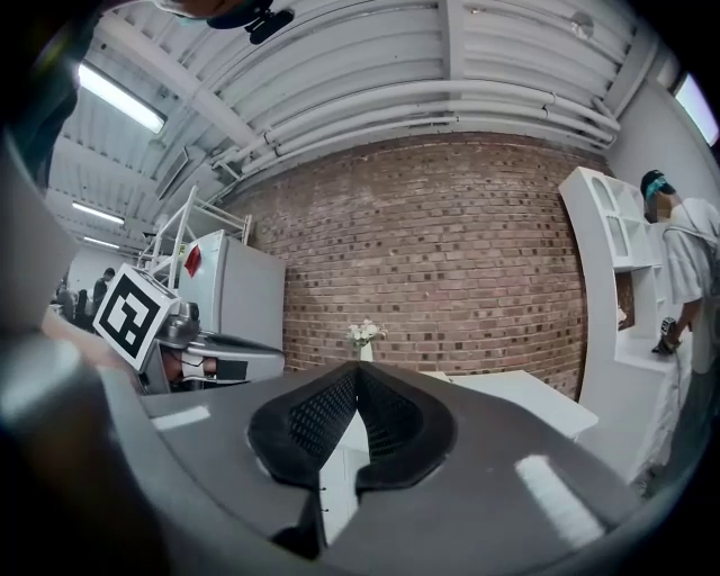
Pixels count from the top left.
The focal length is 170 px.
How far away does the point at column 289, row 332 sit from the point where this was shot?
118.5 cm.
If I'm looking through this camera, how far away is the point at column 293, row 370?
113.1 cm.
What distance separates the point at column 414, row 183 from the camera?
107.0 cm.
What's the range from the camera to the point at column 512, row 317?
78.1 cm.
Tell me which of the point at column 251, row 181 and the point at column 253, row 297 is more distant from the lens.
The point at column 251, row 181.
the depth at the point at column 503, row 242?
84.9 cm.
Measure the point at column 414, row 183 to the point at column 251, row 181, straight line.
183.9 cm.
